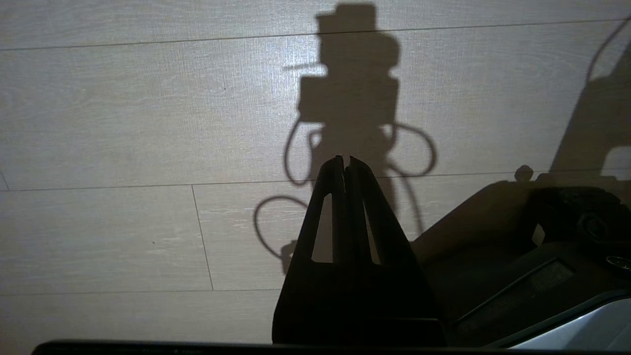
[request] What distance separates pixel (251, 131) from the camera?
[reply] About 17.7 inches.
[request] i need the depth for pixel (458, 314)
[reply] It's roughly 12.9 inches from the lens.
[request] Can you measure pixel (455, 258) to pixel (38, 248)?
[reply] Estimated: 27.0 inches.
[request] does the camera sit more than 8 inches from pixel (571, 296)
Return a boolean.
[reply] True
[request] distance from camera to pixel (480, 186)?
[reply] 18.7 inches.
